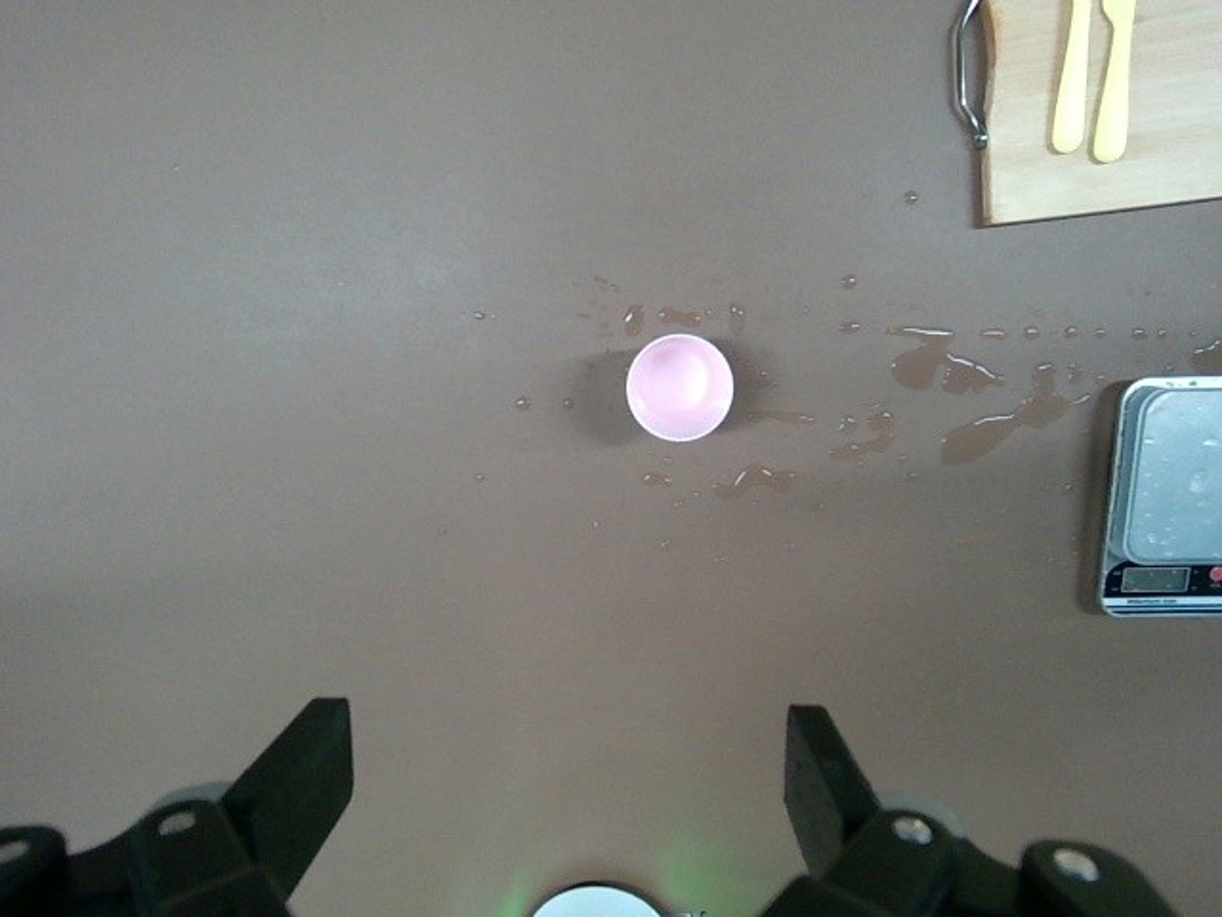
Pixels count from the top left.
Query: how wide the pink cup is? A rough figure will do.
Result: 80mm
Query: Distance of the scale at column 1159, row 572 from the lens? A rough figure will do.
Result: 608mm
